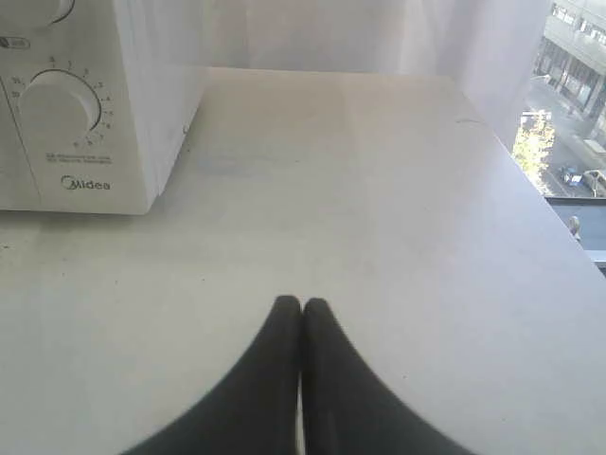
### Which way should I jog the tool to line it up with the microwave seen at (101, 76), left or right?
left

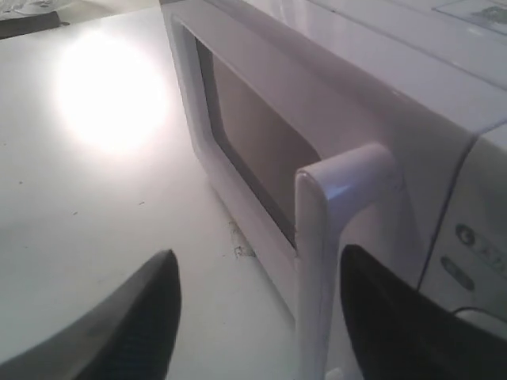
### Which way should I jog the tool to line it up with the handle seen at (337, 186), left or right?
right

